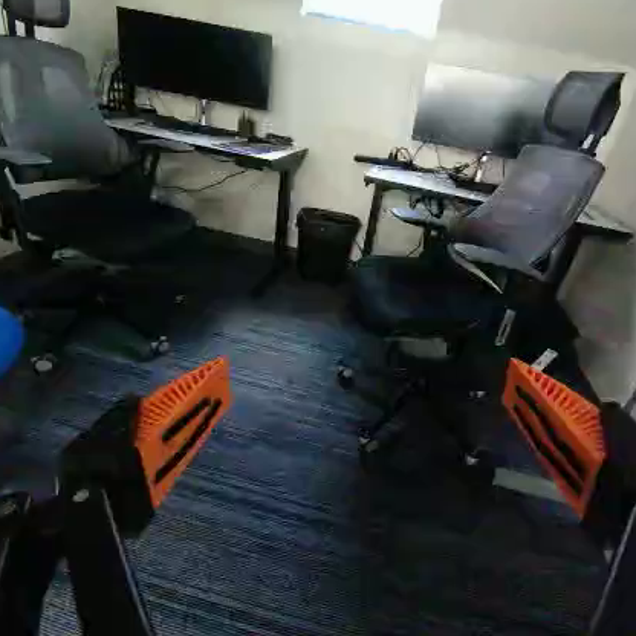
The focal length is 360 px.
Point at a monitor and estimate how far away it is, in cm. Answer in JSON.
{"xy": [181, 55], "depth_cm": 190.4}
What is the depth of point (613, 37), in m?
1.763
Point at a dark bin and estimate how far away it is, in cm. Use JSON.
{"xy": [326, 231], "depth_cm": 214.4}
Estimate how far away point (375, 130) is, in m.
2.104
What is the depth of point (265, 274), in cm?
225.7
